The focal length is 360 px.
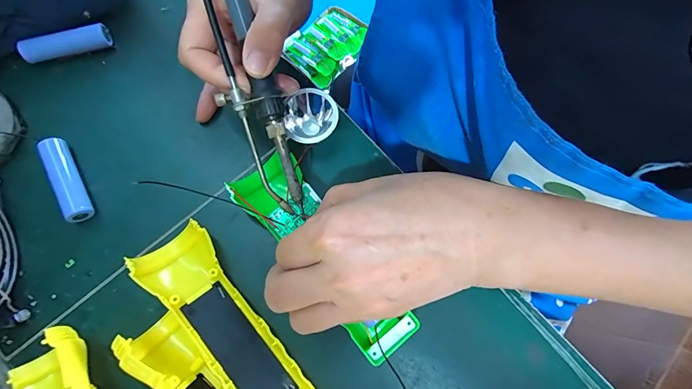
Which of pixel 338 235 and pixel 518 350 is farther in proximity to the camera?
pixel 518 350

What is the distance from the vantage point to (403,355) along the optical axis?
0.845ft

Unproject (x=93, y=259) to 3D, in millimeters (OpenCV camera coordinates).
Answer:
(-186, 48, 266)

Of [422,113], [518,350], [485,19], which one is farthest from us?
[518,350]

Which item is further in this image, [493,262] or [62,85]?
[62,85]

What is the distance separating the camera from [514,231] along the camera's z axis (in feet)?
0.56

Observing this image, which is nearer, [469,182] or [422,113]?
[469,182]

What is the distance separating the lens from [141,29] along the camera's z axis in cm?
31.8

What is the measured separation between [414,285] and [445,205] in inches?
1.66

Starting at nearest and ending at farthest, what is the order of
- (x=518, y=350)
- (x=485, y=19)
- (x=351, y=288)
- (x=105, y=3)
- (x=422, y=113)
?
1. (x=485, y=19)
2. (x=351, y=288)
3. (x=422, y=113)
4. (x=518, y=350)
5. (x=105, y=3)

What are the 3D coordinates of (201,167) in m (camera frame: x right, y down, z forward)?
(-0.115, -0.021, 0.288)

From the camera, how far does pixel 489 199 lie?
7.04 inches

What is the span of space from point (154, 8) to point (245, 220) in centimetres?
21.0

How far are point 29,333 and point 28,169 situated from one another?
124 mm

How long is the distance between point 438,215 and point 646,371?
502 mm

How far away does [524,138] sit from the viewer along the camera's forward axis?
0.15 metres

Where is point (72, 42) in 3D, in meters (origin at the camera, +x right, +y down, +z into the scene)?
(-0.226, -0.126, 0.299)

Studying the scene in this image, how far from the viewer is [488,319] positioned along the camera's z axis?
268mm

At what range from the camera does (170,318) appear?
254 mm

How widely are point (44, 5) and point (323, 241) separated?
11.82 inches

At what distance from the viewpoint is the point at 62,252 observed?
26.5 cm

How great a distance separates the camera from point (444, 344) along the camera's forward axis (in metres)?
0.26

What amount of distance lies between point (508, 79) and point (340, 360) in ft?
0.65
